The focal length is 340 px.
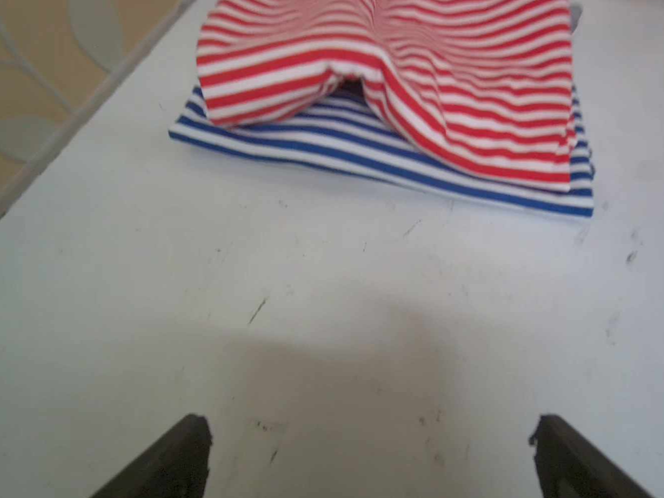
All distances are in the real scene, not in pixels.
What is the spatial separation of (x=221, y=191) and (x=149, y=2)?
258mm

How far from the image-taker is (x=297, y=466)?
12.9 cm

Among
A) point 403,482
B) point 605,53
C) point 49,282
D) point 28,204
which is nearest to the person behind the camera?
point 403,482

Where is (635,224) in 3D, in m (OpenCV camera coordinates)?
(0.162, -0.012, 0.159)

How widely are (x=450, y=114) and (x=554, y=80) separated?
63 millimetres

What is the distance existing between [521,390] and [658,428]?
0.177ft

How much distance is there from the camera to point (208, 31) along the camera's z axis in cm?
17.8

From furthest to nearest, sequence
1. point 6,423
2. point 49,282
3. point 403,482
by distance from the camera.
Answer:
point 49,282
point 6,423
point 403,482

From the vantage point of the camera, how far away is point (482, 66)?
0.173m

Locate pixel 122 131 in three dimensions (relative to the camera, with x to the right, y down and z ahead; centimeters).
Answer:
(-12.6, -6.7, 22.1)

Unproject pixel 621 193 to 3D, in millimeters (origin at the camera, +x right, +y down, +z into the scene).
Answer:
(163, -29, 168)

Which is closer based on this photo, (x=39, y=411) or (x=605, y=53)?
(x=39, y=411)

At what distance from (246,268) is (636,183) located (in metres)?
0.219

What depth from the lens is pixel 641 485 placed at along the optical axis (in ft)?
0.366

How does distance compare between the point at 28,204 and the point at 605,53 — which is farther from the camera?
the point at 605,53

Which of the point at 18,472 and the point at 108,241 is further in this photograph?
the point at 108,241

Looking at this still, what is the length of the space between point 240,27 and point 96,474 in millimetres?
192

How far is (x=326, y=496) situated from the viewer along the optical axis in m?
0.124

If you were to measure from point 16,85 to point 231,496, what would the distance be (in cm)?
28.9

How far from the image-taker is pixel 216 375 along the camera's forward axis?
147mm

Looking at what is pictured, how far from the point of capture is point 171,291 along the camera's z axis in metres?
0.168

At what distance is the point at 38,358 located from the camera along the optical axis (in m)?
0.159

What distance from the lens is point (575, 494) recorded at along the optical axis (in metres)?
0.071
